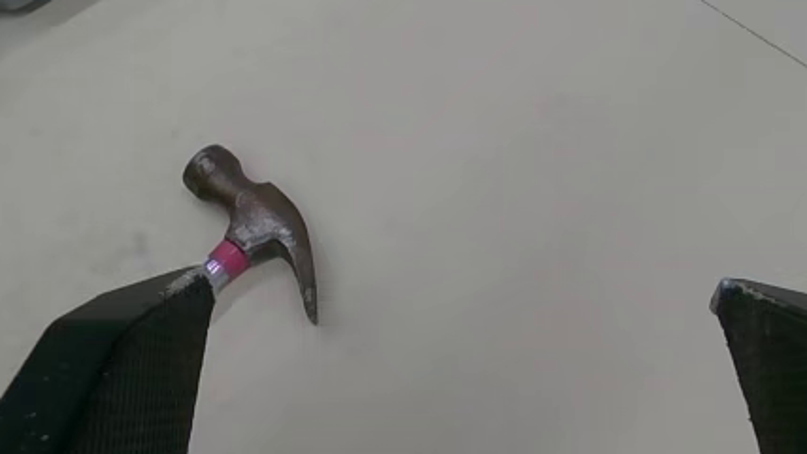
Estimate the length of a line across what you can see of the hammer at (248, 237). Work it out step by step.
Real size ≈ 3.1 cm
Endpoints: (218, 245), (304, 224)
Apparent size = √((304 − 218)² + (245 − 224)²) = 89 px
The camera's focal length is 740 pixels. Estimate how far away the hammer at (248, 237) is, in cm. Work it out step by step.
Depth = focal length × real size / apparent size = 740 × 3.1 / 89 = 25.8 cm
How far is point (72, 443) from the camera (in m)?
0.060
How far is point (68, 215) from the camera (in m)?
0.268
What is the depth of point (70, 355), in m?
0.068
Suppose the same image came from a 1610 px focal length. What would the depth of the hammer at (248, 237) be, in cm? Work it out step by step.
Depth = focal length × real size / apparent size = 1610 × 3.1 / 89 = 56.1 cm
